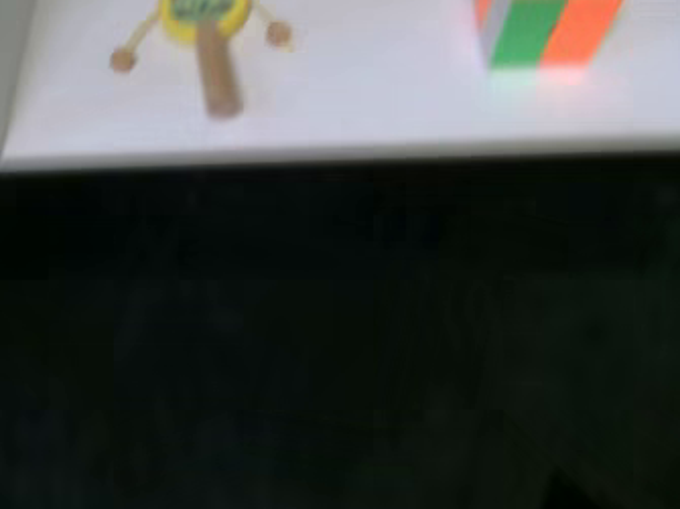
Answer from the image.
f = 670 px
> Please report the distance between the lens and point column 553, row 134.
It's roughly 0.347 metres from the lens.
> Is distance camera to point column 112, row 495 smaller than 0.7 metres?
yes
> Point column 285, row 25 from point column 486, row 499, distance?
It's about 0.272 metres.
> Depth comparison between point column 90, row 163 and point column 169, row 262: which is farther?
Point column 169, row 262 is the farther one.
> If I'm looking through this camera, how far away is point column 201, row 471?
Approximately 0.347 metres.
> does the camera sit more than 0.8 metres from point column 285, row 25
no
